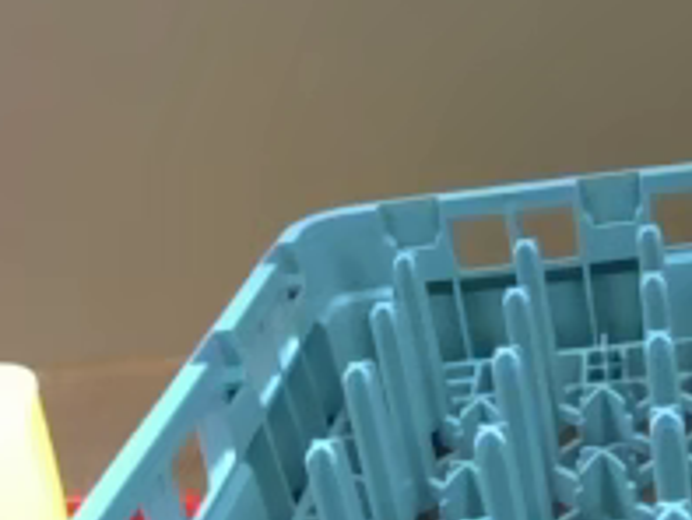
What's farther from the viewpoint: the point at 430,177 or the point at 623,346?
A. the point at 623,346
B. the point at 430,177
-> B.
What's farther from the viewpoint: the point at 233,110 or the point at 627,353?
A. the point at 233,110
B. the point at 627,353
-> A.
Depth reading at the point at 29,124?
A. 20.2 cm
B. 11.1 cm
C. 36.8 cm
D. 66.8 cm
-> D.
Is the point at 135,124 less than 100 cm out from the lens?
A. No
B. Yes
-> B.
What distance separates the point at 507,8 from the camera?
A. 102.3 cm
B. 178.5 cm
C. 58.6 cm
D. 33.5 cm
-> C.
